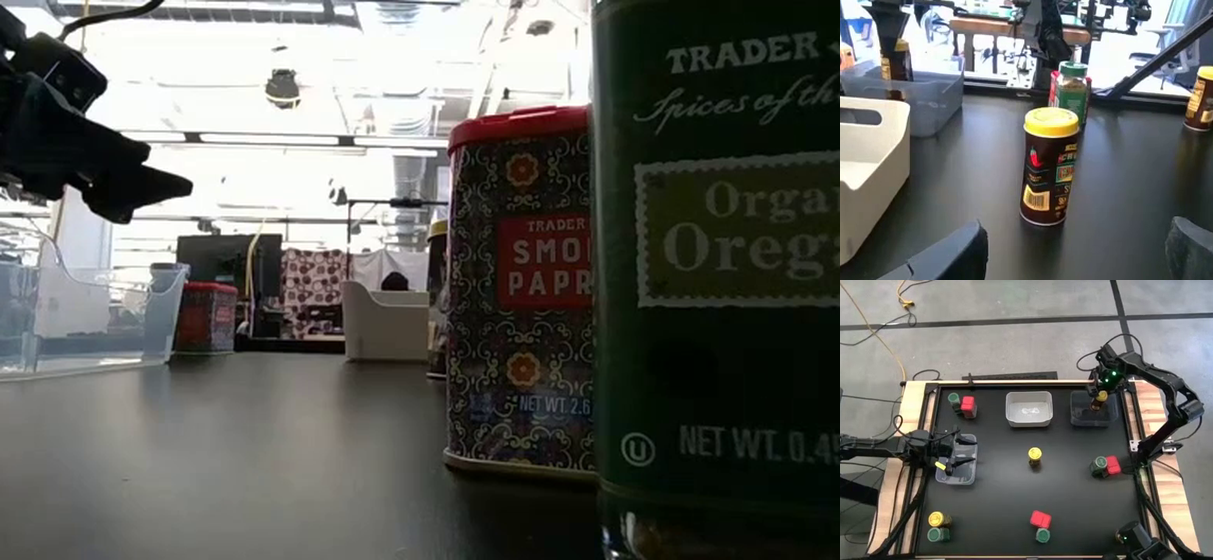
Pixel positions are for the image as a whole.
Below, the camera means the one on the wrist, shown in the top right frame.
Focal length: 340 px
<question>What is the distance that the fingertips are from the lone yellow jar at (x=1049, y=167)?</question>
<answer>0.219 m</answer>
